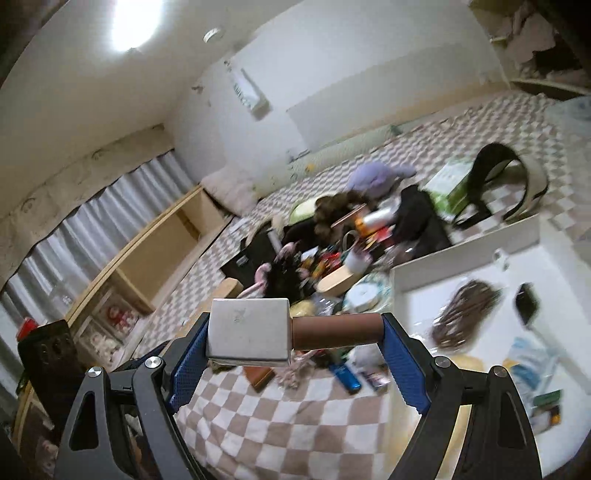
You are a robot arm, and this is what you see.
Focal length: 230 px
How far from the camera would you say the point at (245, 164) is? It's roughly 1394 millimetres from the lens.
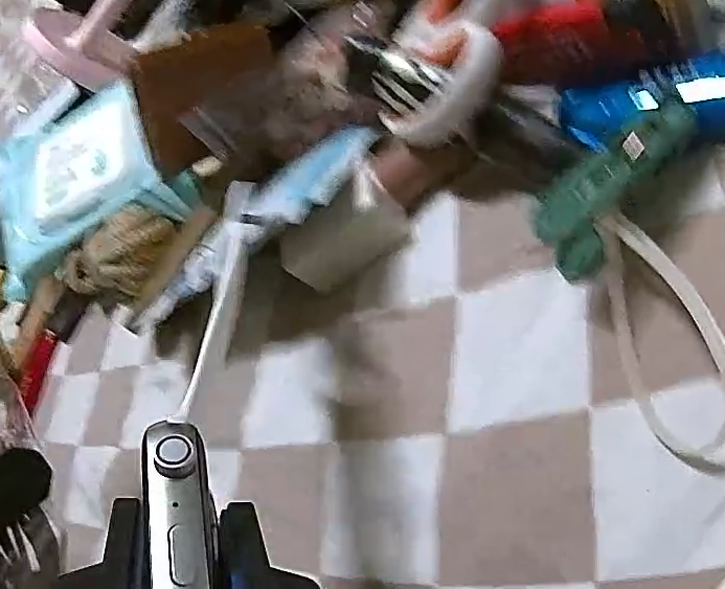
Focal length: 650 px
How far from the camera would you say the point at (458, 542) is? It's roughly 141 millimetres from the lens.
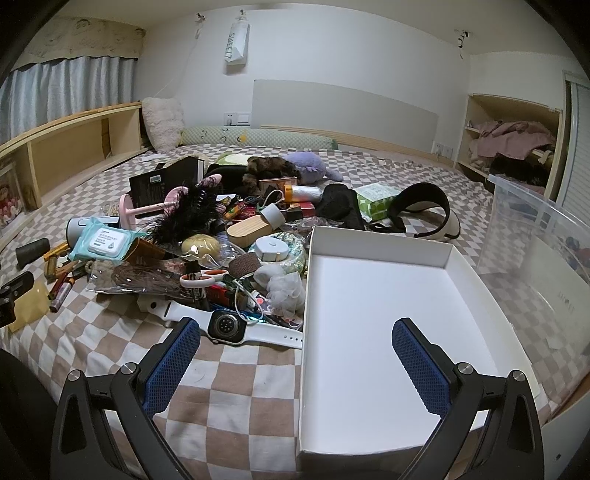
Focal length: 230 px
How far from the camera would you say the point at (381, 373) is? It's roughly 203 millimetres from the lens.
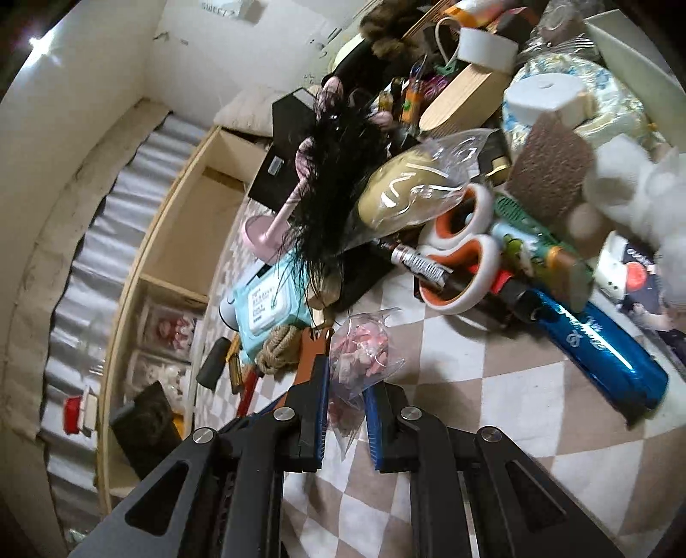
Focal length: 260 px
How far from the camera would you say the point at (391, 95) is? It's roughly 206 millimetres from the lens.
